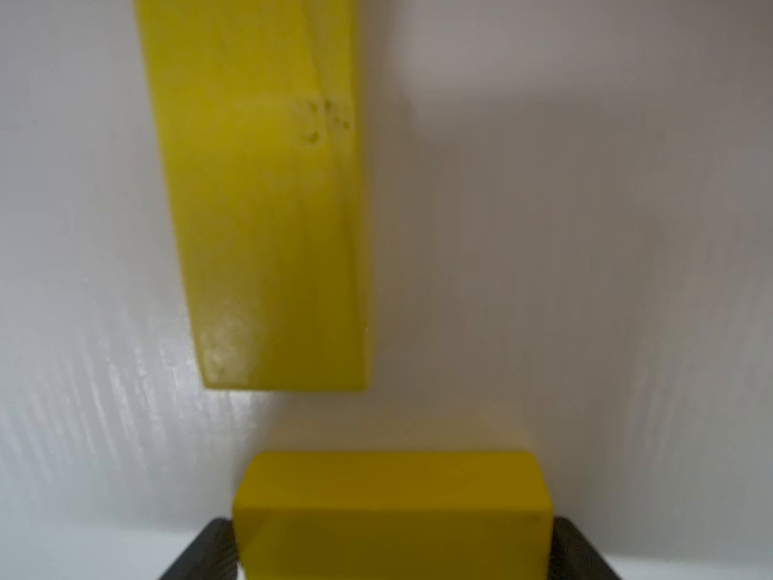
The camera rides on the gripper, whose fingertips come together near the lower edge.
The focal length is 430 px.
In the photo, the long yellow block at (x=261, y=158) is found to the left of the gripper.
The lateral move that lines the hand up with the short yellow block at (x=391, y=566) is 0.002 m to the right.
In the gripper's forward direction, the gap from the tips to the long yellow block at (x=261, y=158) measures 0.006 m.
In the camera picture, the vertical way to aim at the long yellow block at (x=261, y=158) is up.
